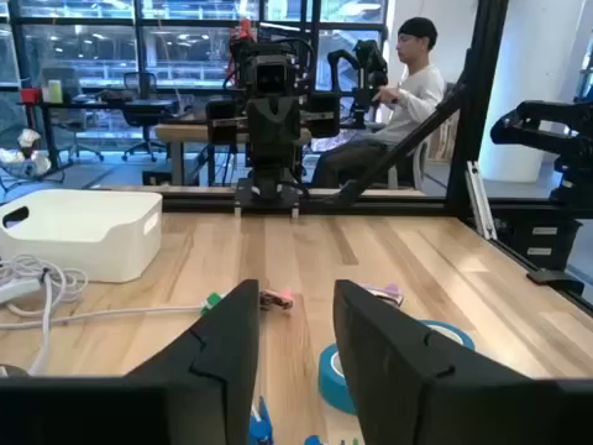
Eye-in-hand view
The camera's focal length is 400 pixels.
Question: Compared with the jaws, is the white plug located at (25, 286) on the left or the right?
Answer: left

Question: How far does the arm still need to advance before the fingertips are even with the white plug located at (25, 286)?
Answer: 29.1 centimeters

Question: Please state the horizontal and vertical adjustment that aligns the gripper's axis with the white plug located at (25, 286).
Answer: left by 27.2 centimeters / down by 15.5 centimeters

